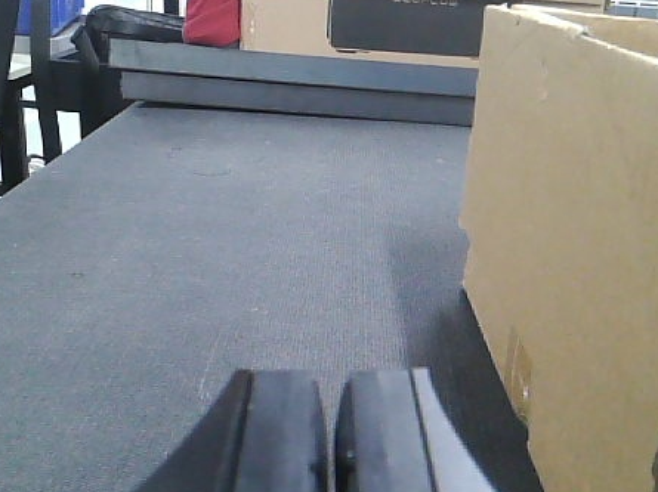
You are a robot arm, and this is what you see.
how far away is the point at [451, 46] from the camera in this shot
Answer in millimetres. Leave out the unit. 940
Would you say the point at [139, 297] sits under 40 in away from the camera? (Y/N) Y
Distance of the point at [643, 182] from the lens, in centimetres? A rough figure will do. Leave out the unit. 23
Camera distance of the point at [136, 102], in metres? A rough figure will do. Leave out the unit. 0.97
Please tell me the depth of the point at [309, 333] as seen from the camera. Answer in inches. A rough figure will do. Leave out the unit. 18
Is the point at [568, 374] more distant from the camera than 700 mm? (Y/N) N
